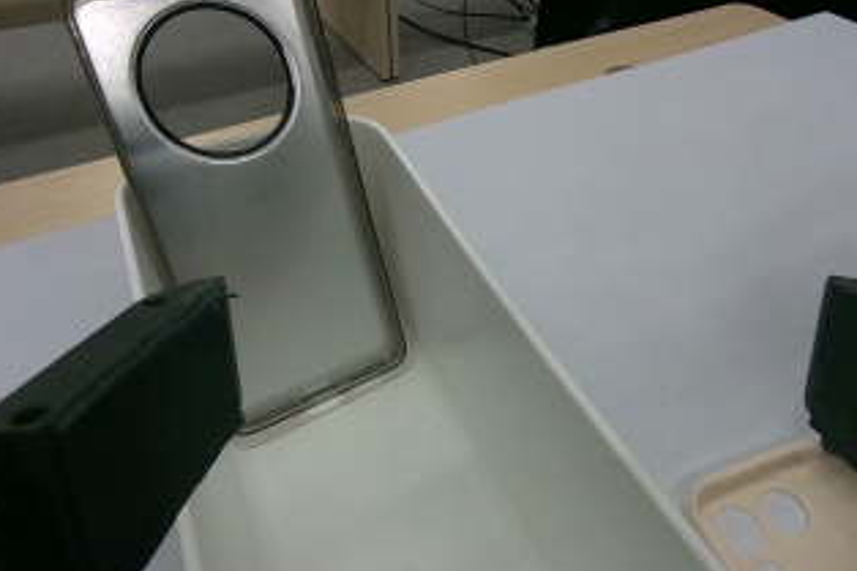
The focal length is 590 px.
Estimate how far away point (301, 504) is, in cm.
21.3
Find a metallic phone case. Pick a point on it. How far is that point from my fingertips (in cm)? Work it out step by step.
Where the fingertips would meet: pixel (528, 289), depth ≈ 11.2 cm
Metallic phone case: pixel (255, 211), depth ≈ 21.8 cm
Forward = object depth - fingertip depth = 21.8 - 11.2 = 10.6 cm
Right of the fingertips ≈ -9.1 cm
Down from the fingertips ≈ -2.2 cm
Distance = √(forward² + right² + down²) = √(10.6² + (-9.1)² + (-2.2)²) = 14.1 cm
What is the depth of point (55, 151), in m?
1.55
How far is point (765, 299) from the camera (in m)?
0.30
